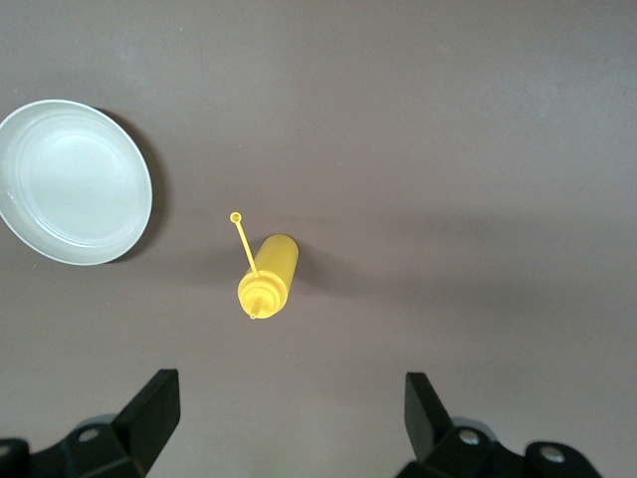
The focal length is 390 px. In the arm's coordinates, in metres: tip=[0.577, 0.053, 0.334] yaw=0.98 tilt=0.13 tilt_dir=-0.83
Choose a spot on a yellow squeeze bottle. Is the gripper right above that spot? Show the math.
Yellow squeeze bottle: pixel (264, 288)
Going straight down, the gripper lands at: (317, 224)
Error right in the picture ≈ -0.045 m
Error up in the picture ≈ -0.029 m
Picture right, in the arm's axes = (cos(yaw), sin(yaw)) = (cos(0.98), sin(0.98)) = (0.557, 0.830)
Picture up, in the arm's axes = (-sin(yaw), cos(yaw)) = (-0.830, 0.557)
Move = error right · picture right + error up · picture up = -0.045 · (0.557, 0.830) + (-0.029) · (-0.830, 0.557) = (-0.001, -0.054) m
New position = tip + move = (0.577, 0.053) + (-0.001, -0.054) = (0.576, -0.001) m
Length of the move = √((-0.001)² + (-0.054)²) = 0.054 m
Lined up (within 0.02 m)? 0.054 ≥ 0.02, so no
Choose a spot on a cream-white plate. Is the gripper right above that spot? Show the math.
Cream-white plate: pixel (76, 189)
Going straight down, the gripper lands at: (317, 224)
Error right in the picture ≈ -0.302 m
Error up in the picture ≈ 0.049 m
Picture right, in the arm's axes = (cos(yaw), sin(yaw)) = (cos(0.98), sin(0.98)) = (0.557, 0.830)
Picture up, in the arm's axes = (-sin(yaw), cos(yaw)) = (-0.830, 0.557)
Move = error right · picture right + error up · picture up = -0.302 · (0.557, 0.830) + 0.049 · (-0.830, 0.557) = (-0.209, -0.223) m
New position = tip + move = (0.577, 0.053) + (-0.209, -0.223) = (0.368, -0.170) m
Length of the move = √((-0.209)² + (-0.223)²) = 0.306 m
Lined up (within 0.02 m)? 0.306 ≥ 0.02, so no
